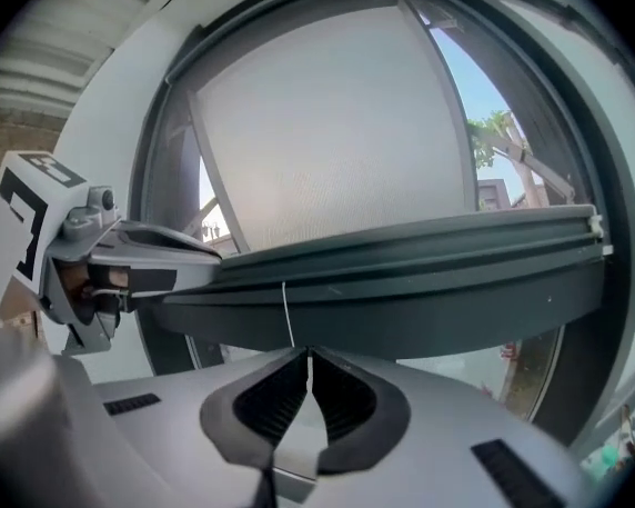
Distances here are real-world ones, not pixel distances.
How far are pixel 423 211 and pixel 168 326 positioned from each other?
0.725 m

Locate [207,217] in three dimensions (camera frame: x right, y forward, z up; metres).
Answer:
(-0.373, 0.501, 0.128)

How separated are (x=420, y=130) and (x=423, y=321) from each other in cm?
48.8

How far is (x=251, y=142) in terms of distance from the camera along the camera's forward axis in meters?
0.468

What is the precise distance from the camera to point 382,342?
0.142m

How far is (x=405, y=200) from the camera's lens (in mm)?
439

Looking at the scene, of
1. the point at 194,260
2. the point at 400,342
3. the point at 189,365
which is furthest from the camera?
the point at 189,365

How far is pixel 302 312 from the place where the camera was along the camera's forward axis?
0.525 ft

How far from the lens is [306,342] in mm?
157

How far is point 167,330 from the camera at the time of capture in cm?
32.9

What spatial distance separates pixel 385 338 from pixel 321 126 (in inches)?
20.52

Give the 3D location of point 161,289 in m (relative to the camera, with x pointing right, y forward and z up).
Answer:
(-0.114, 0.094, -0.025)

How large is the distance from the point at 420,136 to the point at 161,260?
0.572m

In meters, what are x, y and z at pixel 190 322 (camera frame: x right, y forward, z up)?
(-0.227, 0.241, -0.122)

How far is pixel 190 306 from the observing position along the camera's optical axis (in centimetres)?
23.4

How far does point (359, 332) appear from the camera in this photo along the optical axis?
147 millimetres

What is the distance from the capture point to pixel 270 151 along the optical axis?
0.470m

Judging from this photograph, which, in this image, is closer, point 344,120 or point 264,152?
point 344,120

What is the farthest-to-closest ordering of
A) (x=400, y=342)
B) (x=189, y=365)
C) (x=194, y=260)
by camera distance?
(x=189, y=365)
(x=400, y=342)
(x=194, y=260)

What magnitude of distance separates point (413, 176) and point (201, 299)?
55.8 centimetres

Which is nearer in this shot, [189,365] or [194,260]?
[194,260]

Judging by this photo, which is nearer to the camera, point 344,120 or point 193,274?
point 193,274

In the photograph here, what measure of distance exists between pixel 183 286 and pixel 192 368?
0.484 m
